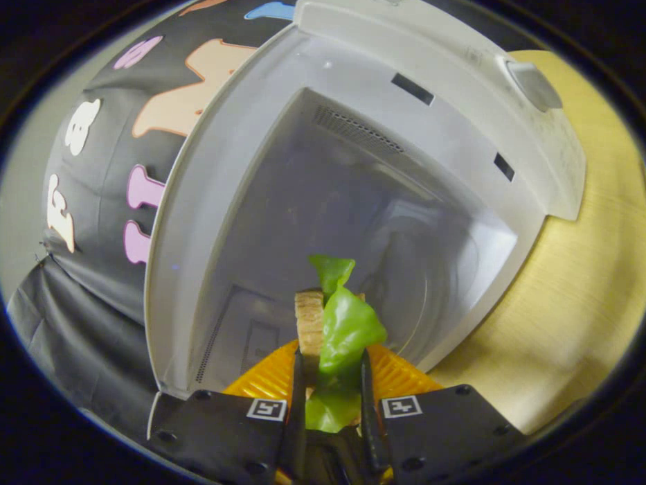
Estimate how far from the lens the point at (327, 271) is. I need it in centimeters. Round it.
15 cm
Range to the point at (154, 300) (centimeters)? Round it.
10 cm
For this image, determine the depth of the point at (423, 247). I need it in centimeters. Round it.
23 cm
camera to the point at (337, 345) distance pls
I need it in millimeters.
111 mm
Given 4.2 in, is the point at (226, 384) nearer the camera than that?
No
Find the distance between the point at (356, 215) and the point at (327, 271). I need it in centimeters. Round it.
26 cm
